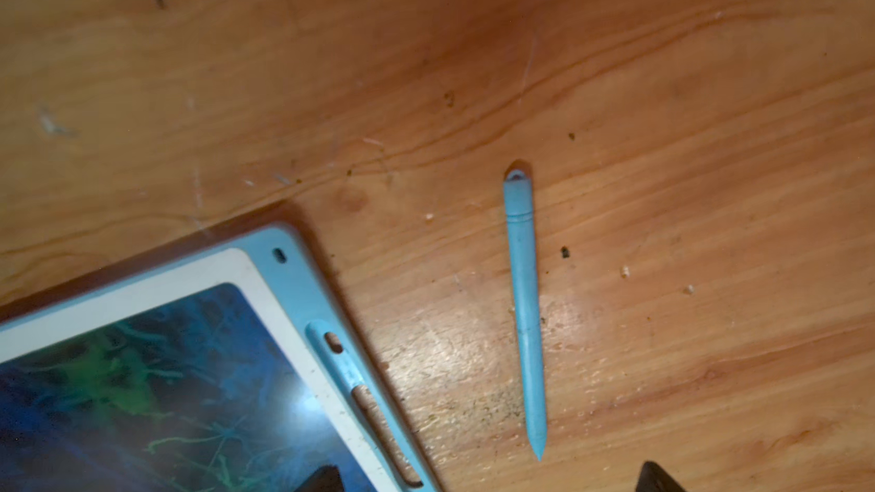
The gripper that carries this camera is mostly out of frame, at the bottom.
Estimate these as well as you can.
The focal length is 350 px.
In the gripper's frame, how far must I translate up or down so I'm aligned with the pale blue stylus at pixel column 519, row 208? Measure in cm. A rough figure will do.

6 centimeters up

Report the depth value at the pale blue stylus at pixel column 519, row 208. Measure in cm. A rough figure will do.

11 centimeters

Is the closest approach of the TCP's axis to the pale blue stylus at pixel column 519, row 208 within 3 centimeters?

no

